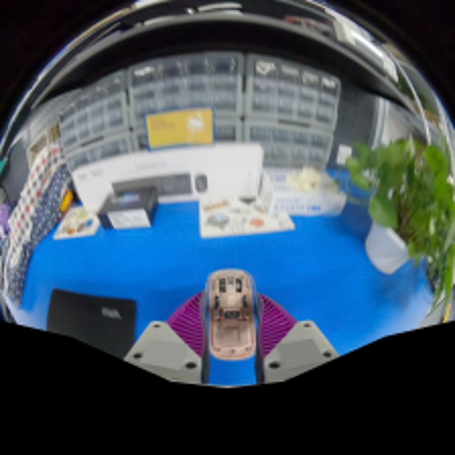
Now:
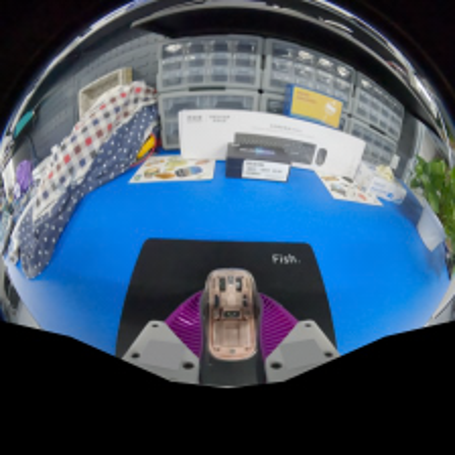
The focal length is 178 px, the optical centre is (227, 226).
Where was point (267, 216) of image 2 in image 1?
[114, 270]
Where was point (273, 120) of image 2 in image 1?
[137, 161]
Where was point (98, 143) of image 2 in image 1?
[33, 208]
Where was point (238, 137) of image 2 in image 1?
[114, 185]
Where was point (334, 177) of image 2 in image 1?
[224, 202]
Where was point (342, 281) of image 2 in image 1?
hidden
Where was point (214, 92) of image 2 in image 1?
[97, 143]
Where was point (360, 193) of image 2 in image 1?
[256, 218]
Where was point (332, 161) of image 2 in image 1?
[217, 184]
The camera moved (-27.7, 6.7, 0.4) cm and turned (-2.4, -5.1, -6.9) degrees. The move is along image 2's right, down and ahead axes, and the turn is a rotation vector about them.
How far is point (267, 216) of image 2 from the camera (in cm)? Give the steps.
Same point in image 1: (114, 270)
Lens distortion: too large to triangulate
Depth: about 31.2 cm
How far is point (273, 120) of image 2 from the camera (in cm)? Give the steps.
Same point in image 1: (137, 161)
Lens distortion: too large to triangulate
Depth: about 37.3 cm
